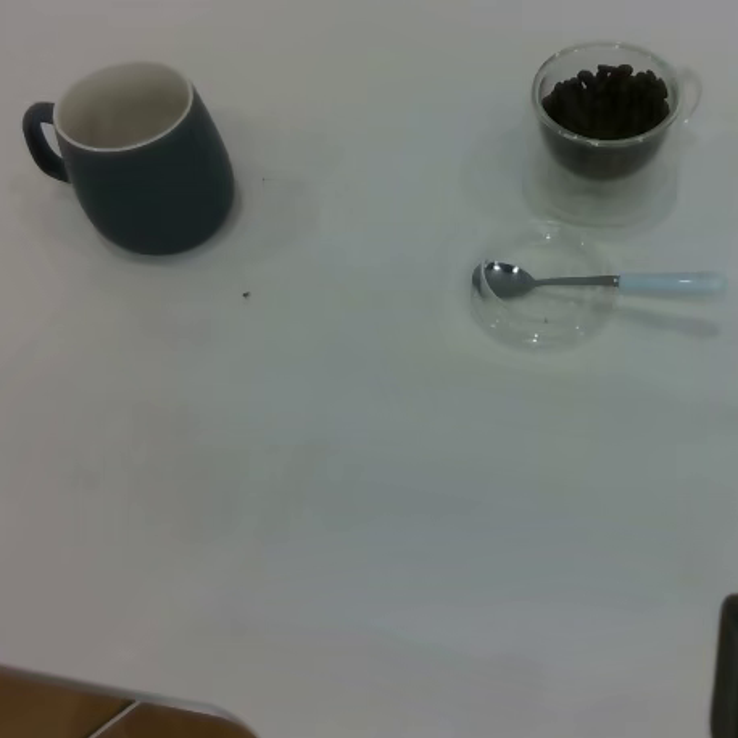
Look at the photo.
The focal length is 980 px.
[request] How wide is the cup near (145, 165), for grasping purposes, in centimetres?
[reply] 8.8
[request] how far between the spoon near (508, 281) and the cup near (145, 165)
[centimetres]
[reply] 21.4
